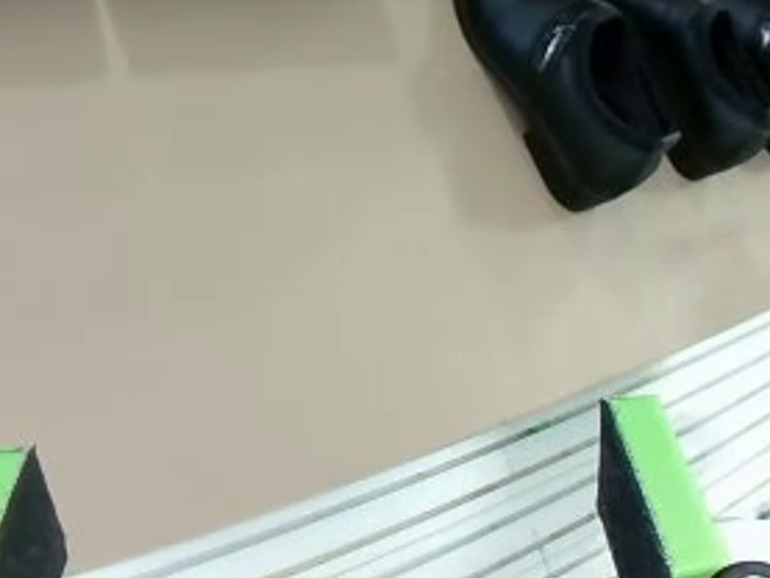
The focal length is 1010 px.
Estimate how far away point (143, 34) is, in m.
0.637
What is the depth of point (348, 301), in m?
0.629
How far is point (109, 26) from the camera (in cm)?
62.7
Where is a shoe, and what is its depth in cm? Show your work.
Location: (562, 54)
Edge pixels: (497, 77), (616, 12)
Span in the image = √((616 - 497)² + (77 - 12)²) = 136 px
Real span ≈ 10.4 cm
Depth = focal length · real span / span in the image = 1010 · 10.4 / 136 = 77.2 cm
